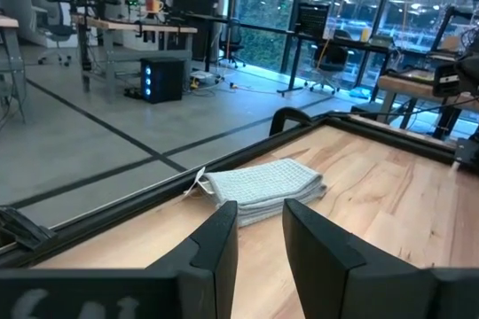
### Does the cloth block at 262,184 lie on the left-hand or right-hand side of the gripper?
right

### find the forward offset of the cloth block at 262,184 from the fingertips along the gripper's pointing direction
approximately 11.6 in

